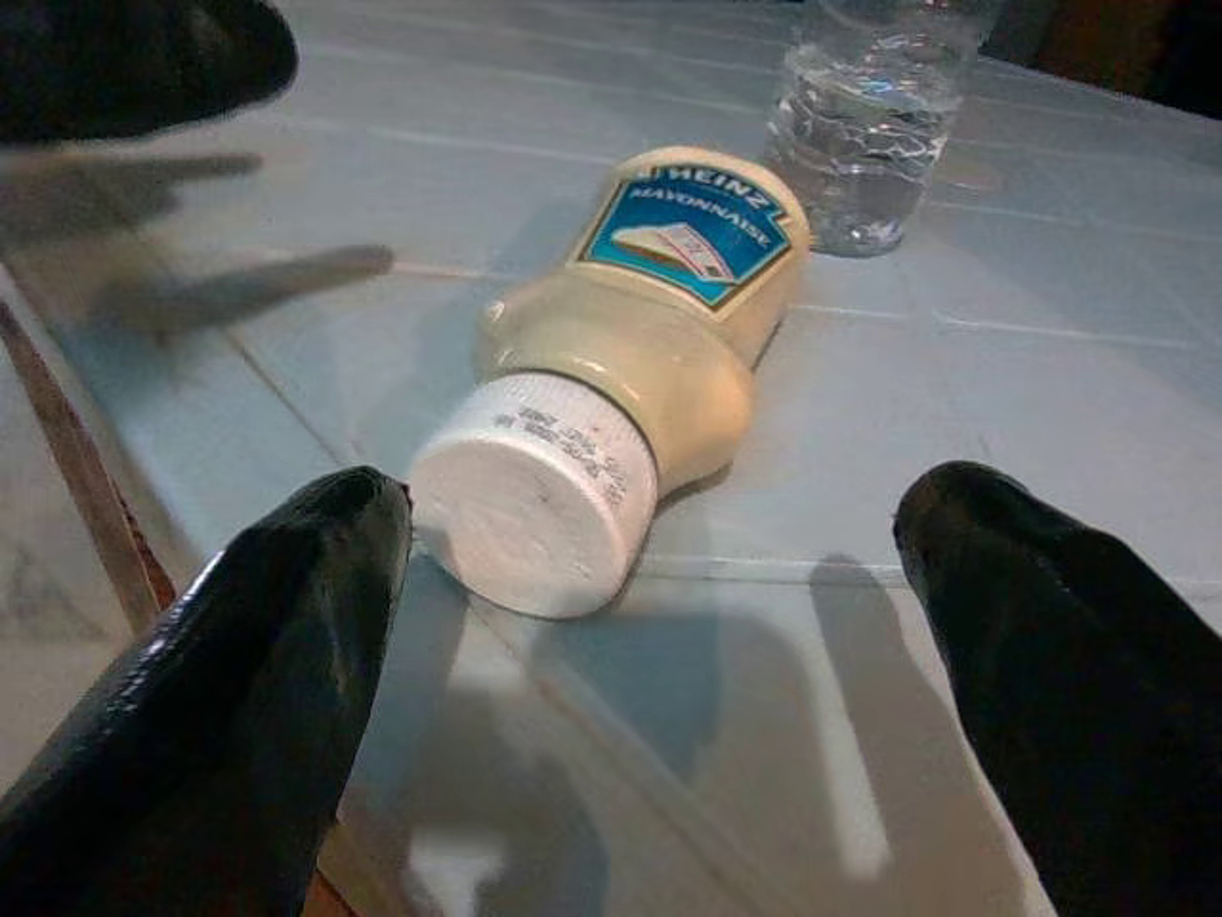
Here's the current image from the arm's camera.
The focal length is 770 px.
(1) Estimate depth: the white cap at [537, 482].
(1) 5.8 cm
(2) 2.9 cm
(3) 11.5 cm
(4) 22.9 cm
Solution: 3
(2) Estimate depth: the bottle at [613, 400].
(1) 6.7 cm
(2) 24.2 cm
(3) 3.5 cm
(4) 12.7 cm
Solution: 4
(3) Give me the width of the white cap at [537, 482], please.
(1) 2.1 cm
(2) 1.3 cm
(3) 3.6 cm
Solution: 3
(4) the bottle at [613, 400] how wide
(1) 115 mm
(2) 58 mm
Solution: 2
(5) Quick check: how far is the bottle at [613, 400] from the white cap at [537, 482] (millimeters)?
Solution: 21 mm.
